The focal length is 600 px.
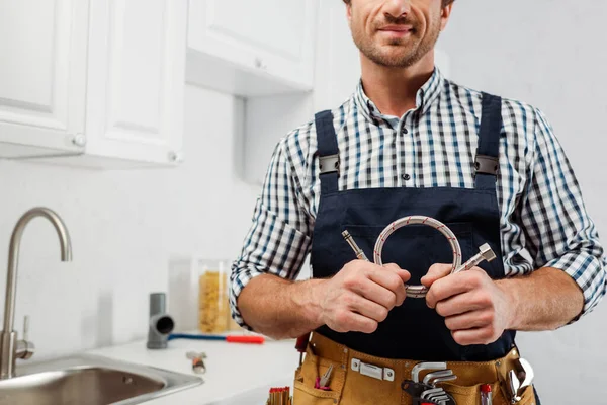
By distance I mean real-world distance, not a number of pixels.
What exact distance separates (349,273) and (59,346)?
1268mm

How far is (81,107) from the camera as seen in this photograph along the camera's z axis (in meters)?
1.51

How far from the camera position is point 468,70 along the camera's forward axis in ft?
9.89

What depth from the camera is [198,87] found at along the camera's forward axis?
91.0 inches

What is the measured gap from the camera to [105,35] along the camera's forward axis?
1.56 metres

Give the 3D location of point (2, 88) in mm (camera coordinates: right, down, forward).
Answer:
(-675, -255, 1352)

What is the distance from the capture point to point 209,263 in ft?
7.55

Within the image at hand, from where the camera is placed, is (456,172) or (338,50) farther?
(338,50)

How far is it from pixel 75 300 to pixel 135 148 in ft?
1.86

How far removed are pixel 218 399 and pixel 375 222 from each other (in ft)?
2.09

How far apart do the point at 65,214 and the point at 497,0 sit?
2.25 metres

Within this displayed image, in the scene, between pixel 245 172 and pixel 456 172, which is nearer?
pixel 456 172

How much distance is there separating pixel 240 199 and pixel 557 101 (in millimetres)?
1498

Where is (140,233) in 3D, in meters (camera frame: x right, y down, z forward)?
(-0.57, 0.11, 2.09)

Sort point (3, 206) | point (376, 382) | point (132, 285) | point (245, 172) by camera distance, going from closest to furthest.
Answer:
point (376, 382) → point (3, 206) → point (132, 285) → point (245, 172)

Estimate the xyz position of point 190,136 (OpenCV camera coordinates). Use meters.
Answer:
(-0.43, -0.25, 2.29)

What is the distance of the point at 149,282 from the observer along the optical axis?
2.13 m

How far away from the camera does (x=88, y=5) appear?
1.52 meters

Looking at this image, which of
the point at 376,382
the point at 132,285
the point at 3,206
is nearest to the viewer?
the point at 376,382

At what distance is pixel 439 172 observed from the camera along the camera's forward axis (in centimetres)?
112

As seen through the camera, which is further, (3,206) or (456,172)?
(3,206)

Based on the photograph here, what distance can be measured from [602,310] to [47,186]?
2.27 m

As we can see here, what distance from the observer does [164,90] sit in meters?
1.73
